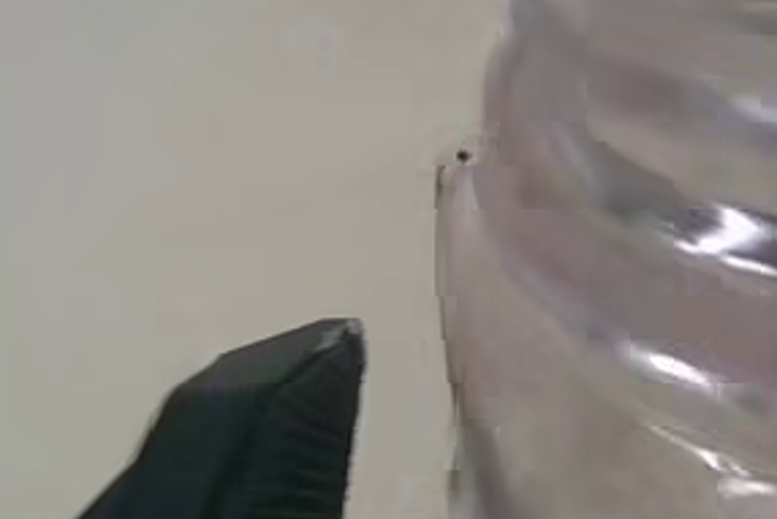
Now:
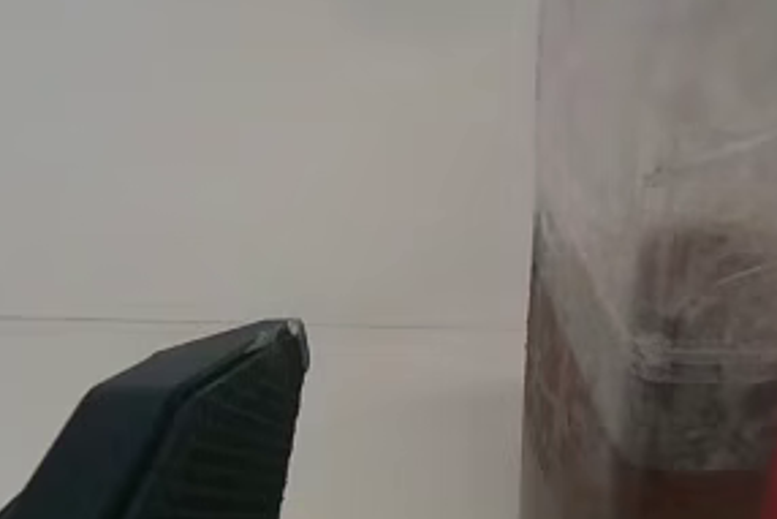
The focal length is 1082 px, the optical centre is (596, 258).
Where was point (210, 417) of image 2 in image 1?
on the gripper
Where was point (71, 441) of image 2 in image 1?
on the gripper
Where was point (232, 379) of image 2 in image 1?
on the gripper
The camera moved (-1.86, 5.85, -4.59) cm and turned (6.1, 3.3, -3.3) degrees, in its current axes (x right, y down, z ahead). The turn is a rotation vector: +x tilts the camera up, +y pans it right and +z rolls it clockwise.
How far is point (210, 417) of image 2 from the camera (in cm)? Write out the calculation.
Same point in image 1: it moves with the camera, so can't triangulate
Depth ≈ 7.9 cm
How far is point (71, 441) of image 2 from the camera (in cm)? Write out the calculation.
Same point in image 1: it moves with the camera, so can't triangulate
Depth ≈ 7.2 cm
